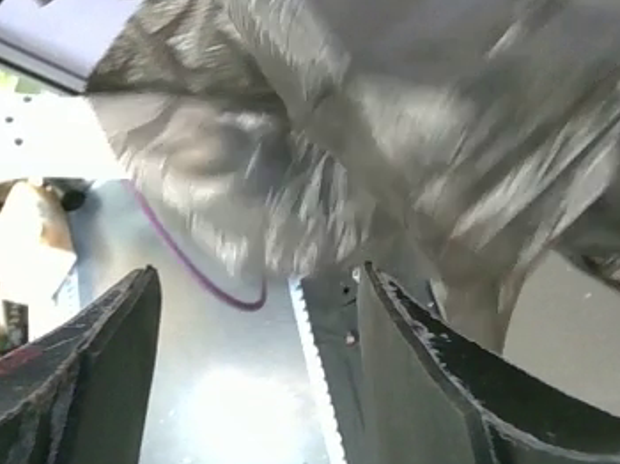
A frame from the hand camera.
pixel (211, 43) z-depth:
179 millimeters
pixel (280, 409) or pixel (560, 415) farther away:
pixel (280, 409)
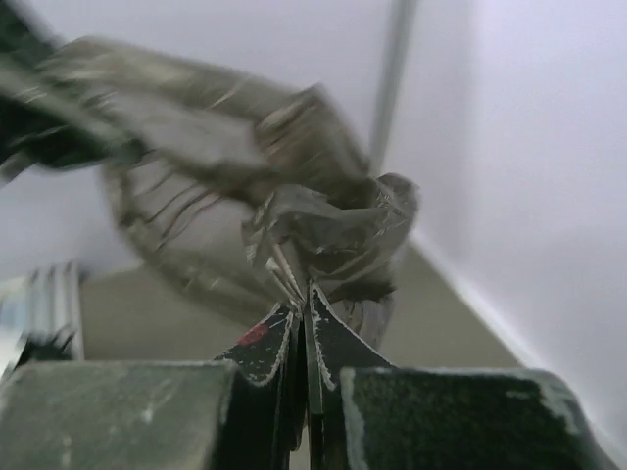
pixel (16, 172) z-depth:
216 millimeters
pixel (423, 375) or pixel (451, 162) farther away:
pixel (451, 162)
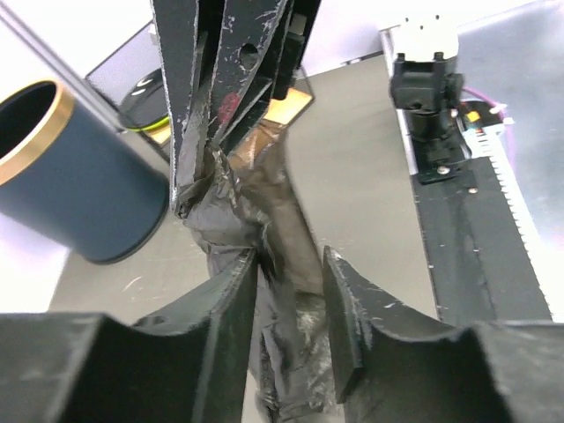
pixel (379, 204) z-depth:
526 millimeters
pixel (51, 30) or pixel (251, 229) farther away:
pixel (51, 30)
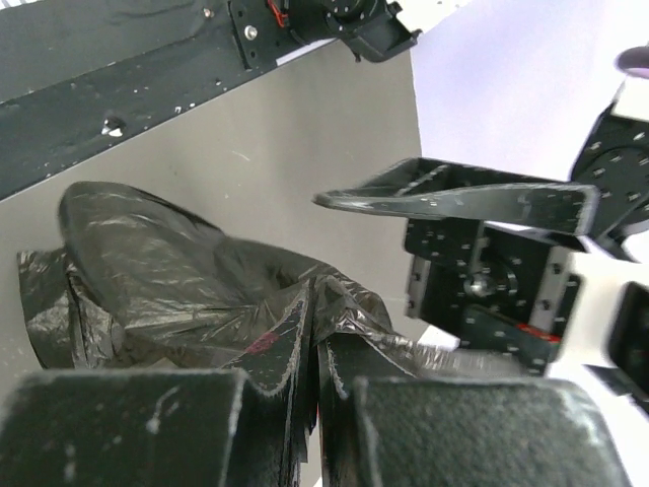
pixel (357, 25) z-depth:
387 millimeters
pixel (267, 91) or pixel (51, 218) farther away:
pixel (267, 91)
